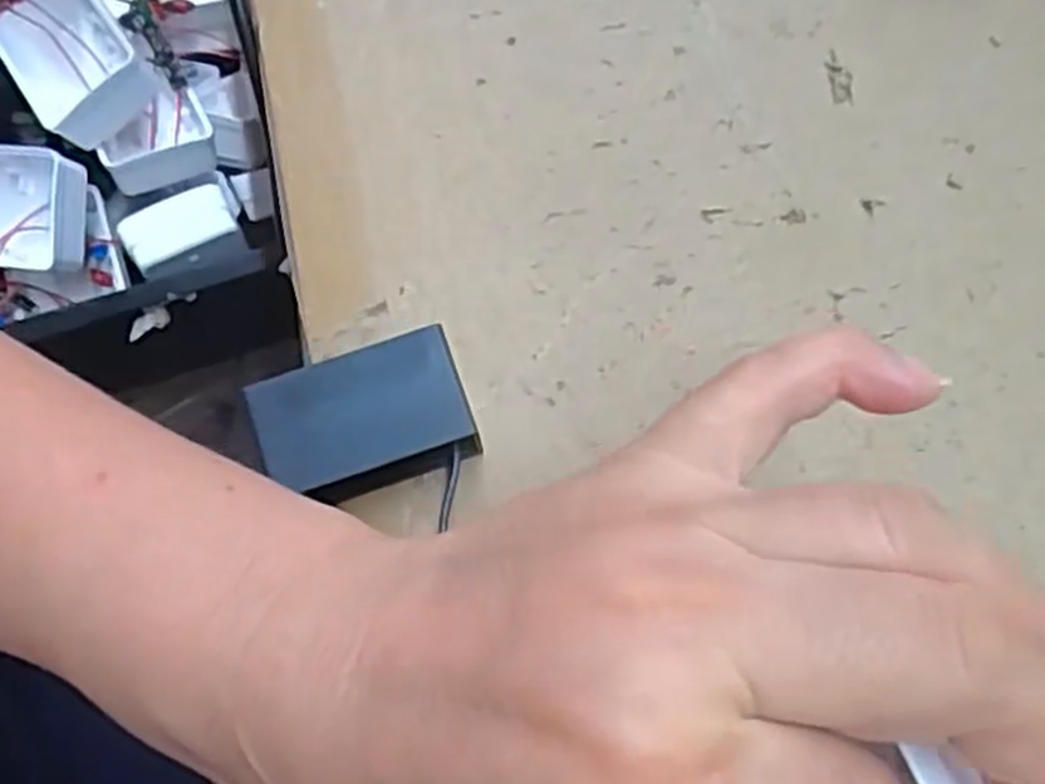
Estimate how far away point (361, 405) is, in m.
0.20
